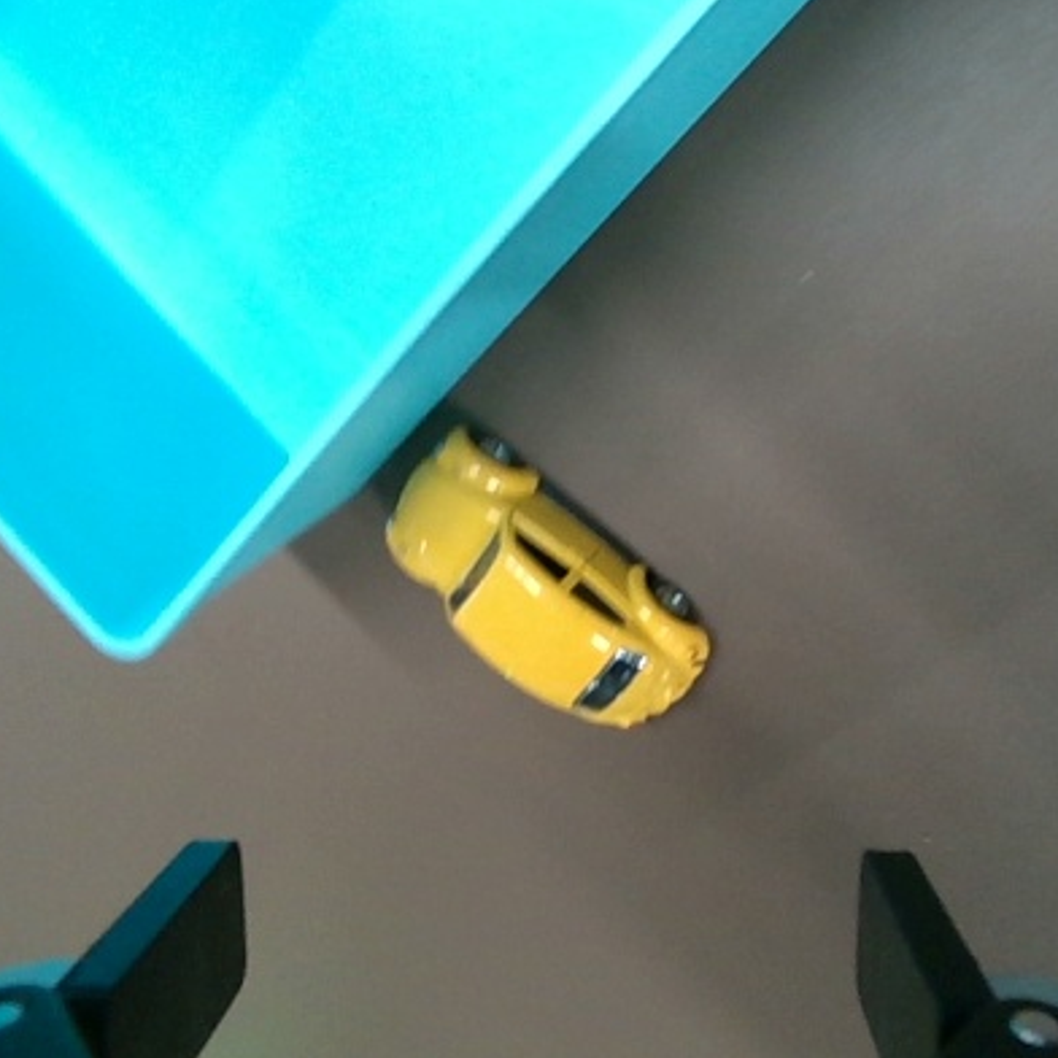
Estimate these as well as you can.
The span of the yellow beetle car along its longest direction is 10.5 cm.
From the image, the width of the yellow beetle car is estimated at 5.1 cm.
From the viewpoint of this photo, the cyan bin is 32.5 cm away.
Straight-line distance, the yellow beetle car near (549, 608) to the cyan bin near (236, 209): 16.0 cm.
